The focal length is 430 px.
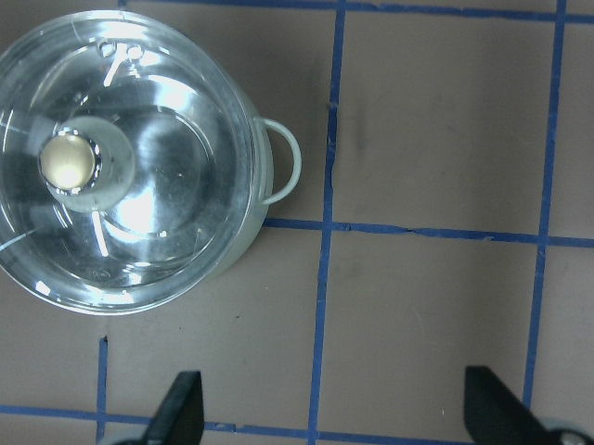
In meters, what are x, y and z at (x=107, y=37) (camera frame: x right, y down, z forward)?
(-0.161, -0.150, 0.352)

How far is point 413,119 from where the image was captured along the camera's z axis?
466 millimetres

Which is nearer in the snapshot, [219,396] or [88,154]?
[88,154]

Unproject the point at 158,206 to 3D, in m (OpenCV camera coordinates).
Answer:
(-0.141, -0.013, 0.419)

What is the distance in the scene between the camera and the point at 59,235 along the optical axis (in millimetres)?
389

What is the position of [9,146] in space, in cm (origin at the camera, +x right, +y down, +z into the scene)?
(-25.2, -6.3, 36.7)

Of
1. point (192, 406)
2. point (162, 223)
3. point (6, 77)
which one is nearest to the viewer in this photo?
point (192, 406)

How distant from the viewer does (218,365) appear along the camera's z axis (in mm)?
487

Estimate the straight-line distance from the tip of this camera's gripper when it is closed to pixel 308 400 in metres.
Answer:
0.356

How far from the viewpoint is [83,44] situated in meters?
0.356

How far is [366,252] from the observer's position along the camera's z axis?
47.5 cm

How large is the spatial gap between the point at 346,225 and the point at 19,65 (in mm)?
334

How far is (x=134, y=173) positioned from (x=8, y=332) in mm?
325

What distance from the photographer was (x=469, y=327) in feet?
1.558

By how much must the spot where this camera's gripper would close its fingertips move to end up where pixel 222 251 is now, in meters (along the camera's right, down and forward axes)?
(-0.076, -0.034, 0.188)

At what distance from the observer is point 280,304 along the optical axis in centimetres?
48.1

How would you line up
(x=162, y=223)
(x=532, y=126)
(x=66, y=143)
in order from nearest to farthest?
(x=66, y=143) → (x=162, y=223) → (x=532, y=126)

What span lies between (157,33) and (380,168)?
0.255 metres

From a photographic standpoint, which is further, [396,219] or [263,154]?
[396,219]

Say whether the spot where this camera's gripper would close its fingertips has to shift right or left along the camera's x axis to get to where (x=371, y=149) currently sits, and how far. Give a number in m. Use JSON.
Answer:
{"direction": "right", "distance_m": 0.065}

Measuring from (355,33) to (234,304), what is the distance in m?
0.326

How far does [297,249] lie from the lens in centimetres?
47.8

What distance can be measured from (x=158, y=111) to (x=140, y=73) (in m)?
0.037

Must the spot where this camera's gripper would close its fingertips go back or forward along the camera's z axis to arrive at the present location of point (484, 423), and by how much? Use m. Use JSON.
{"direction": "back", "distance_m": 0.029}

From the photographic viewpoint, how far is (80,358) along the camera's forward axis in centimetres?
49.4

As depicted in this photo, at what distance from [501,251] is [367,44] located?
26.9cm

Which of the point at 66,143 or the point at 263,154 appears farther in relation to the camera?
the point at 263,154
